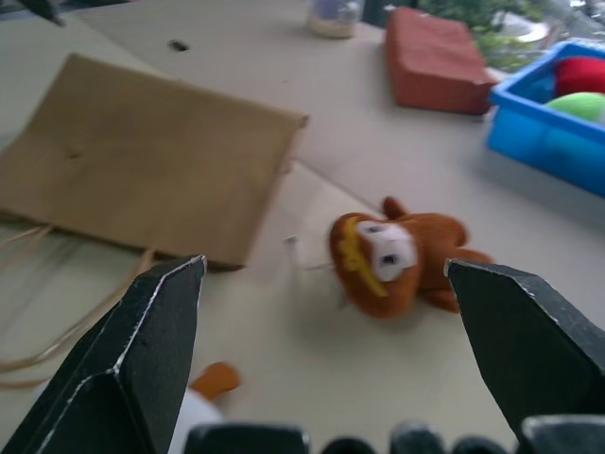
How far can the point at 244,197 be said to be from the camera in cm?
27.2

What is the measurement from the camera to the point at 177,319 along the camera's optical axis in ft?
0.259

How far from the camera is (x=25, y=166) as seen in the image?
11.35 inches

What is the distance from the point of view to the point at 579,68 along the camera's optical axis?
463mm

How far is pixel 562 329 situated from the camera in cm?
6.3

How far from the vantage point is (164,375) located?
2.74 inches

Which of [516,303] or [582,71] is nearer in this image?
[516,303]

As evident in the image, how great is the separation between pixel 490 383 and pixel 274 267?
187mm

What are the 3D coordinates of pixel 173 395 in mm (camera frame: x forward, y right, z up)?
(73, -25, -33)

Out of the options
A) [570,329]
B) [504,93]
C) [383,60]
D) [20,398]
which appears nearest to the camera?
[570,329]

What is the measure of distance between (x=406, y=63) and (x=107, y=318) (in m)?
0.478

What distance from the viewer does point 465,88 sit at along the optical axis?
1.465 ft

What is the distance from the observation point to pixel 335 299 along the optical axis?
0.241m

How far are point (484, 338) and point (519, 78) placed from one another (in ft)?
1.402

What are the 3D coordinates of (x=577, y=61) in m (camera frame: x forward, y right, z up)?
(0.475, 0.358, 0.211)

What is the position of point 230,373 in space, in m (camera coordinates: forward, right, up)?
(0.200, -0.036, -0.079)

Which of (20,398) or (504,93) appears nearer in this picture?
(20,398)

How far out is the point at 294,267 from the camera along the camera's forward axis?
25.9 cm

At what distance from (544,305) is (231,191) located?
230 mm

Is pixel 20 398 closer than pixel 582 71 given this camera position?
Yes

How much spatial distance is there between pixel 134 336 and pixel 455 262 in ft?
0.263

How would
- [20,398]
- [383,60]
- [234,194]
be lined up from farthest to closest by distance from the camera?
[383,60]
[234,194]
[20,398]

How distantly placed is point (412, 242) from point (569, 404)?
167 millimetres
